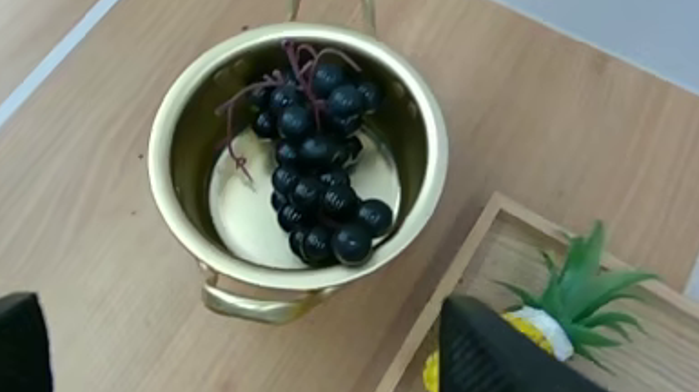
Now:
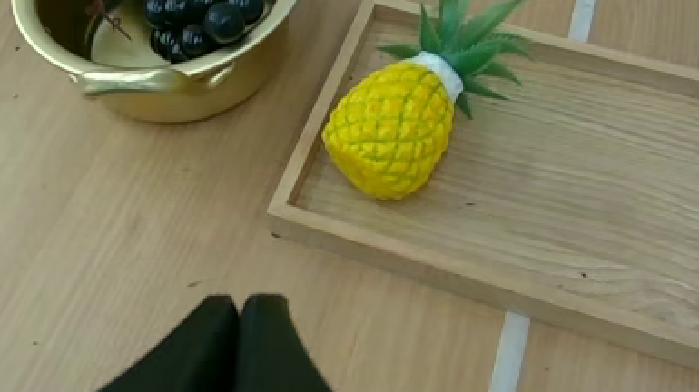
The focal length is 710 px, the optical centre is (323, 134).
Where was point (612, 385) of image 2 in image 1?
out of view
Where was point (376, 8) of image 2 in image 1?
[501, 212]
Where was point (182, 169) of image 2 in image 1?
[279, 337]
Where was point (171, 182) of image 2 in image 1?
[266, 349]
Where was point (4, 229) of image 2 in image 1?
[105, 359]
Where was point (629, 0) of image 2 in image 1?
out of view
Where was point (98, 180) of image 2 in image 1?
[198, 328]
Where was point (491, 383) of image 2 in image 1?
out of view
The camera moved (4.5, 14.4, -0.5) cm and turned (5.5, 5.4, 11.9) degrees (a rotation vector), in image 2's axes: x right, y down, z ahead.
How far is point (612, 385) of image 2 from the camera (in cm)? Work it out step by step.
Same point in image 1: out of view, so can't triangulate
Depth: about 32.3 cm
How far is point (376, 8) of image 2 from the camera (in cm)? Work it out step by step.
Same point in image 1: (501, 212)
Lens distortion: small
Without the rotation = (501, 212) rotated by (-5.5, -5.4, -11.9) degrees = (453, 248)
Shift in y = 248 - 8 = 240 px
Pixels from centre = 248 - 134 = 114 px
Depth = (focal length * move down - pixels from centre * move ahead) / shift = (710 * 14.4 - 114 * (-0.5)) / 240 = (10224 - (-57)) / 240 = 10281 / 240 = 42.8 cm
